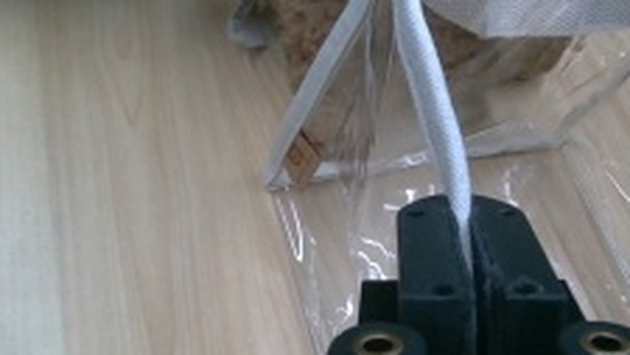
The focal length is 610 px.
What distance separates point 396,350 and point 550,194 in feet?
1.073

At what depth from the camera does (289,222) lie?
0.328m

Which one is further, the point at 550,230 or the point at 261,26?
the point at 261,26

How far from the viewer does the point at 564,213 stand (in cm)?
35.8

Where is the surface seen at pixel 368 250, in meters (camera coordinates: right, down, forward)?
(0.029, 0.039, 0.327)

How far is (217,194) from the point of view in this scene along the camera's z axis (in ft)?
1.087

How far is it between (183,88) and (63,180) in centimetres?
8.5

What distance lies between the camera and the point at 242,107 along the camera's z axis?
36.7 cm

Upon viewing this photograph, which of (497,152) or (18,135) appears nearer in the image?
(18,135)

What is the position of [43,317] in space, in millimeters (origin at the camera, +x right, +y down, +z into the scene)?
(-117, 62, 283)

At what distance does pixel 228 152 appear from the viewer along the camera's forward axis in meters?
0.347

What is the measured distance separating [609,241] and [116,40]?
1.045ft

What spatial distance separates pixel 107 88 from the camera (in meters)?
0.359

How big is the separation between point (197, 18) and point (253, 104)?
0.076 metres

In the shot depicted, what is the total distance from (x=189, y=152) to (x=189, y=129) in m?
0.015

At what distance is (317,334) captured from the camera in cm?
29.6

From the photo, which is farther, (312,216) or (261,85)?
(261,85)

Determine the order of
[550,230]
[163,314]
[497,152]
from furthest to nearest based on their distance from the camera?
[497,152] → [550,230] → [163,314]

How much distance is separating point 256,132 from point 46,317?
0.465ft

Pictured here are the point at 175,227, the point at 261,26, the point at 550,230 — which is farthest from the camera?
the point at 261,26

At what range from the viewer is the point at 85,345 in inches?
10.96

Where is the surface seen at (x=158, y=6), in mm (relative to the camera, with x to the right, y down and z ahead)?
(-95, -106, 401)

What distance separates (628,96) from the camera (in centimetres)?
42.9
